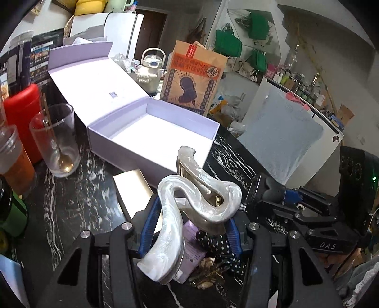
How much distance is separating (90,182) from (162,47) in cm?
375.2

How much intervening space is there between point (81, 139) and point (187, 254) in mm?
317

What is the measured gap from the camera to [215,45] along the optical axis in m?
1.45

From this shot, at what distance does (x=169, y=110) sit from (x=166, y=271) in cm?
38.4

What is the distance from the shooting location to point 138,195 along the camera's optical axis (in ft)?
0.59

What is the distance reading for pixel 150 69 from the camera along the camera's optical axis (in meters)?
0.46

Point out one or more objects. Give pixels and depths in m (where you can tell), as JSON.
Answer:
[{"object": "spoon", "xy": [65, 162], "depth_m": 0.177}, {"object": "open lilac box", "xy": [154, 132], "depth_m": 0.351}, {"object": "gold case", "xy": [134, 192], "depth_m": 0.181}, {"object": "purple card", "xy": [191, 248], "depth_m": 0.166}, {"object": "red canister", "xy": [21, 118]}]

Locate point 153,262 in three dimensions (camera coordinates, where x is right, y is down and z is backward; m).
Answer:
(-0.019, 0.056, -0.064)

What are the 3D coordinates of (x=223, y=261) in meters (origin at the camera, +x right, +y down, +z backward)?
(0.046, 0.134, -0.154)

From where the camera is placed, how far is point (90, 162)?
23.4 cm

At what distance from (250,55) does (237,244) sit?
2697 millimetres

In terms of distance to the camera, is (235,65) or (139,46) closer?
(235,65)

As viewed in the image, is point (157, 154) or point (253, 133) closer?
point (157, 154)

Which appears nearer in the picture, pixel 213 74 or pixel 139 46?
pixel 213 74

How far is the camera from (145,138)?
12.75 inches

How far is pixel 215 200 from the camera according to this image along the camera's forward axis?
0.339 feet

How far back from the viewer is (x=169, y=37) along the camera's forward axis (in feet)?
7.83

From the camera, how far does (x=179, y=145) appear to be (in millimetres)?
341
